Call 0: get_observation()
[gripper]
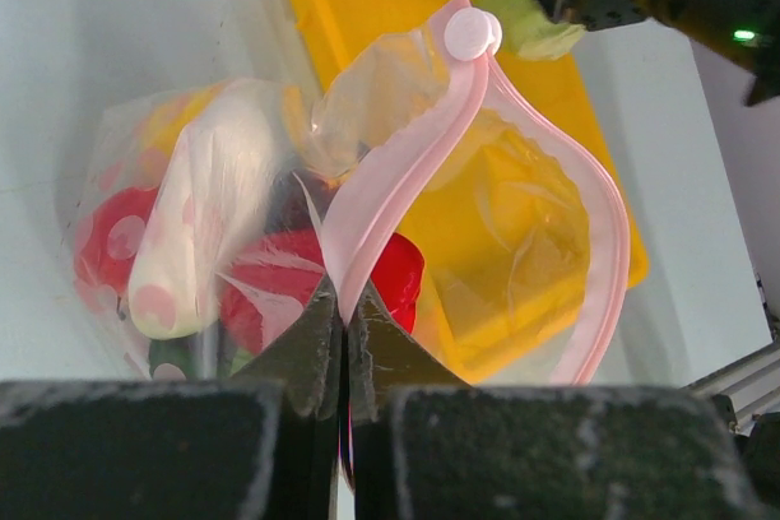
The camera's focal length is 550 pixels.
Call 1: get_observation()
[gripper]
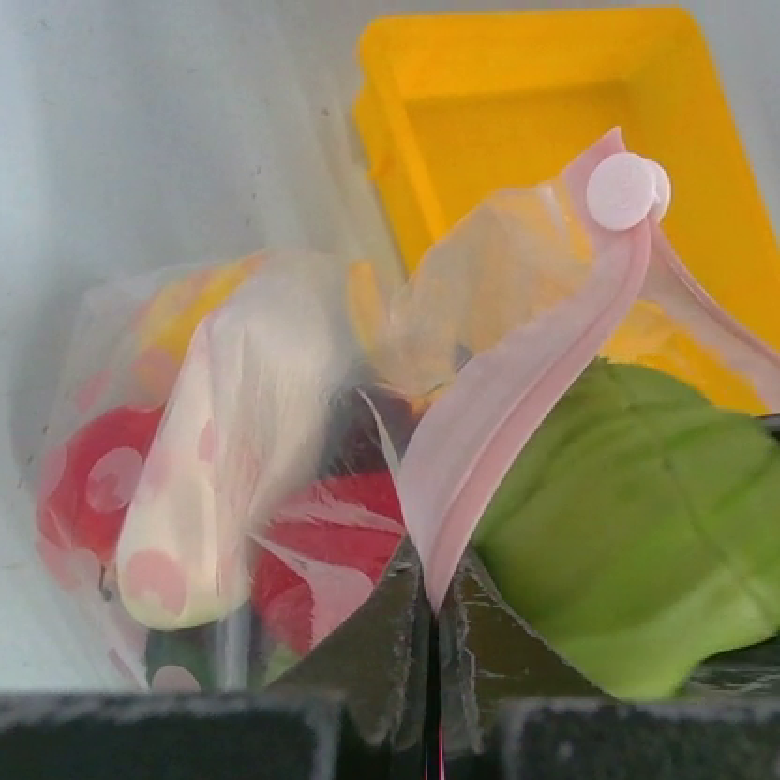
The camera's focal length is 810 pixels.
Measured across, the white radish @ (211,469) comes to 1.9 inches.
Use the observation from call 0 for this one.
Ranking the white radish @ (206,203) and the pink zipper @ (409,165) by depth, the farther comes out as the white radish.
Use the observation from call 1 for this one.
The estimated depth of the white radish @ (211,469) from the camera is 9.8 inches.
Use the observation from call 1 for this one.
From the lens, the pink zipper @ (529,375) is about 5.4 inches away.
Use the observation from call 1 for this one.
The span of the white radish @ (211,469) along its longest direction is 5.1 inches.
